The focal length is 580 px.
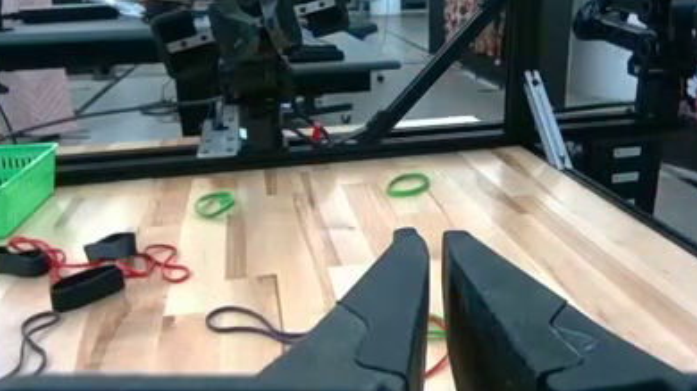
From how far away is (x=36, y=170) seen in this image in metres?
0.640

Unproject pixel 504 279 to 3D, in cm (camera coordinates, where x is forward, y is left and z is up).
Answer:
(8.3, -2.2, -1.2)

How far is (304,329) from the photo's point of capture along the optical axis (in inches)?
16.80

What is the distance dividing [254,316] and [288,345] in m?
0.047

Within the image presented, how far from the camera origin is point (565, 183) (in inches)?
26.35

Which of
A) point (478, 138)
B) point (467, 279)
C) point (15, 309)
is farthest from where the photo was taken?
point (478, 138)

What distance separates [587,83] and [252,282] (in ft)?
12.622

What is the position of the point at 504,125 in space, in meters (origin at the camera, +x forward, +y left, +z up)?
(0.816, -0.225, 0.101)

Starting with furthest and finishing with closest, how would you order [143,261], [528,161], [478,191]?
[528,161]
[478,191]
[143,261]

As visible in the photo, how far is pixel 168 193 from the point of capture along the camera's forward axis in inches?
26.94

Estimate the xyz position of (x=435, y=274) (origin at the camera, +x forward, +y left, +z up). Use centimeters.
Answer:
(48.3, -7.2, -6.4)

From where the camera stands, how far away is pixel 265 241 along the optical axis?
560mm

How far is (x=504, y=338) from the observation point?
67 millimetres

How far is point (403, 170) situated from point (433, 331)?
0.342 m

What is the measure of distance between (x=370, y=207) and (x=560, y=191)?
8.59 inches

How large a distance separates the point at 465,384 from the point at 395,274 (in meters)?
0.019

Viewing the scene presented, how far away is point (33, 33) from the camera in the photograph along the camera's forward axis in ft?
3.440

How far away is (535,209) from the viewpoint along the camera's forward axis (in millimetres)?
606

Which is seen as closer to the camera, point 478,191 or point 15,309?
point 15,309

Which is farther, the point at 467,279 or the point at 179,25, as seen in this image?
the point at 179,25

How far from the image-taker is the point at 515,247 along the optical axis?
526 mm

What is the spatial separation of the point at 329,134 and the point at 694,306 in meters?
0.523

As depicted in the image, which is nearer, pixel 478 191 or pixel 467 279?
pixel 467 279
